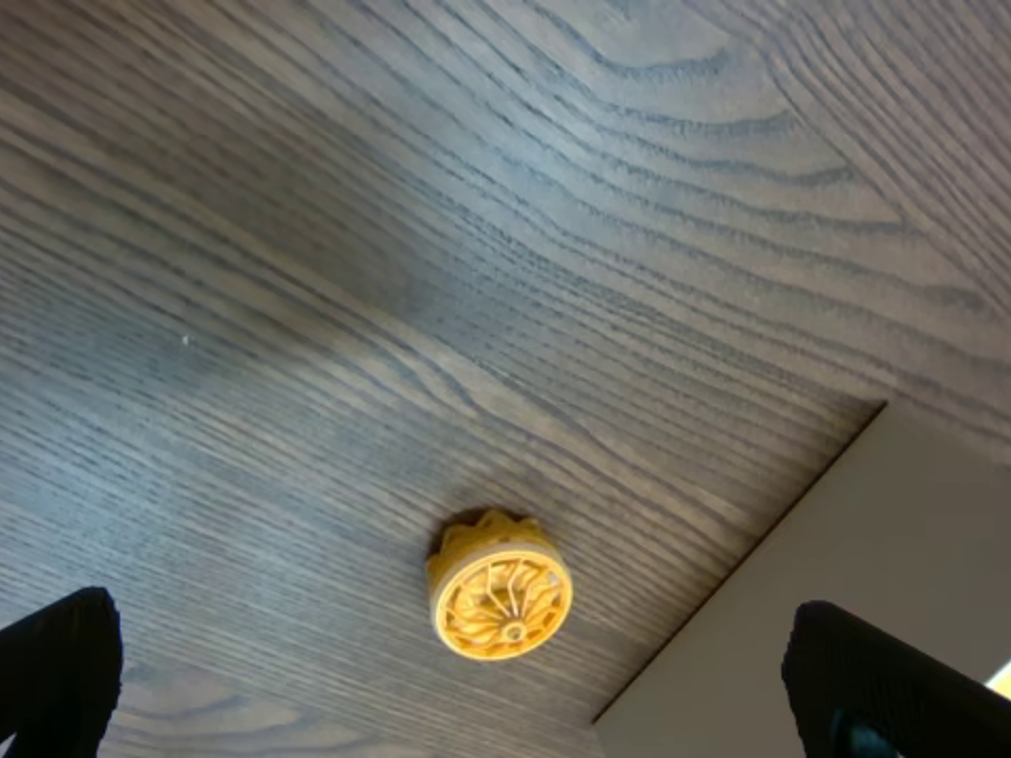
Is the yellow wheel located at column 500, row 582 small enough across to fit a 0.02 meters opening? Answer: No.
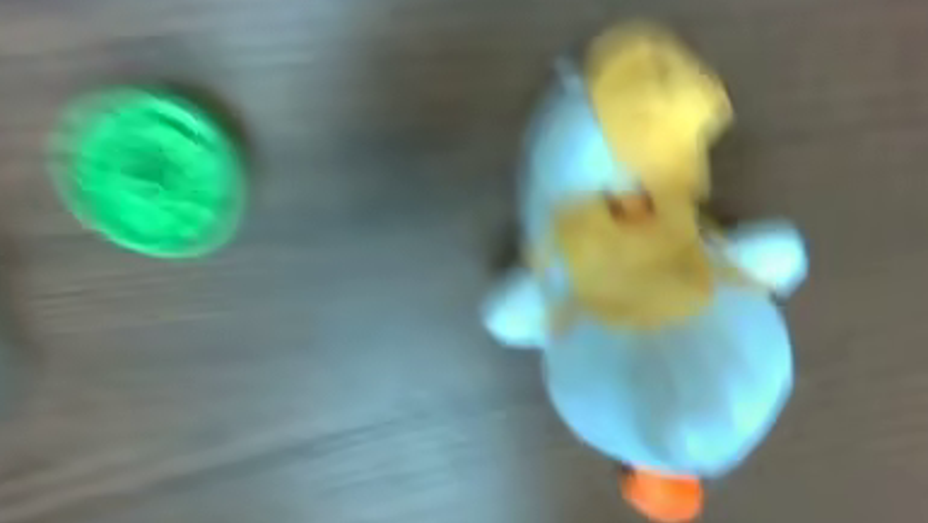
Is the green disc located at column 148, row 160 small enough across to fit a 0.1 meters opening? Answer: Yes.
